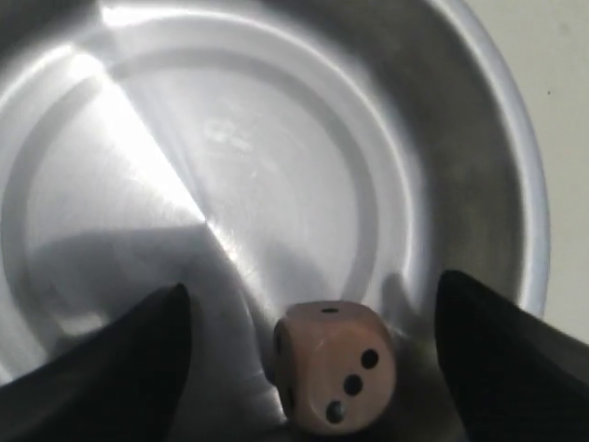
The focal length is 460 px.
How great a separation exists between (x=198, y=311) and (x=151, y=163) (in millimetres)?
49

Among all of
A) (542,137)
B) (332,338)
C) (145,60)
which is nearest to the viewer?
(332,338)

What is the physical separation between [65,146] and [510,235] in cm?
13.1

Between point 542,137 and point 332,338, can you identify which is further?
point 542,137

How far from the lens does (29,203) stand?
13.7 centimetres

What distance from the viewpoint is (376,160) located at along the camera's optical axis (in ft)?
0.521

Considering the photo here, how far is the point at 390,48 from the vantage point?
0.472ft

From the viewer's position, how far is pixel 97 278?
0.458 ft

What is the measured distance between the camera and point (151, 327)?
0.094 meters

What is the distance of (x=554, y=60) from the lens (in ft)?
0.608

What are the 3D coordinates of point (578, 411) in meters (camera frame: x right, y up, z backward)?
(0.038, -0.026, -0.063)

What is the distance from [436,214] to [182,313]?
0.284ft

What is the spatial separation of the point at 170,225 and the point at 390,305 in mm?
76

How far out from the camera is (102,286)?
140 millimetres

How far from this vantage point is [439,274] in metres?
0.148

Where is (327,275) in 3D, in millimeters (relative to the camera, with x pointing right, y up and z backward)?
(11, -18, -154)

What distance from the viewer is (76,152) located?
5.51 inches

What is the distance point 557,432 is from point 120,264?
11.8 centimetres

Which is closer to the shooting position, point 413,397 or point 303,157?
point 413,397

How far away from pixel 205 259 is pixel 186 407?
0.146ft

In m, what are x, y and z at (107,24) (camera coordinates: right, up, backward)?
(-0.057, 0.060, -0.140)

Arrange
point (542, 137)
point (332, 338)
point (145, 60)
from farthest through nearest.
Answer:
point (542, 137) > point (145, 60) > point (332, 338)
